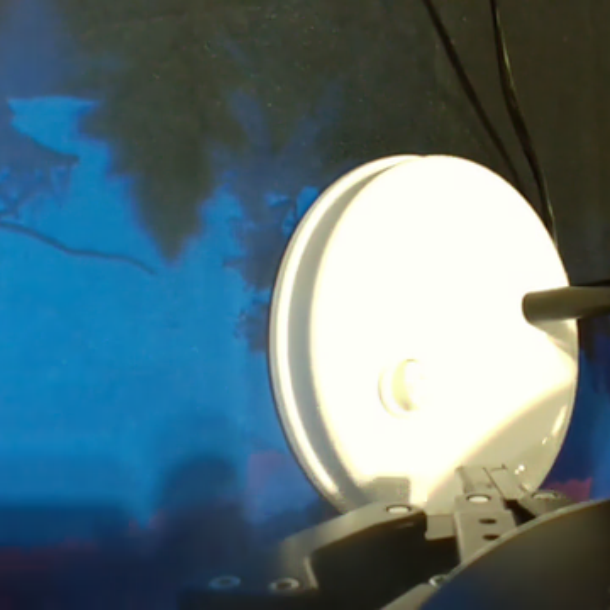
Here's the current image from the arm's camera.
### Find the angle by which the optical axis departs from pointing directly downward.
36°

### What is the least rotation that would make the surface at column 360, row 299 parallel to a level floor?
8°

